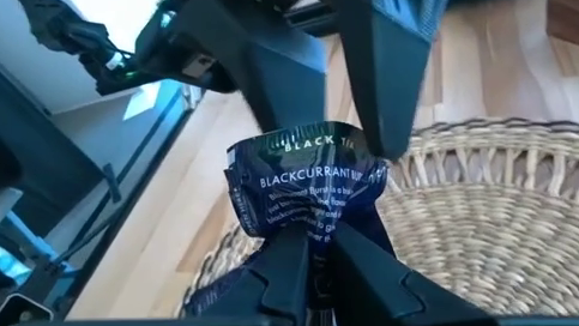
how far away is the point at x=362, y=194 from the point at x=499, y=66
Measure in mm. ~299 millimetres
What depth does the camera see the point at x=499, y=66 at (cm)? ~34.3 centimetres
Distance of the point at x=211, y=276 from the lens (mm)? ~300 millimetres
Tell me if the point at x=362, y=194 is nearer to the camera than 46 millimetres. Nope
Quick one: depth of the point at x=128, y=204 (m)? ~0.427 metres
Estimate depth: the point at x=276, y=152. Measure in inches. ~4.3 inches
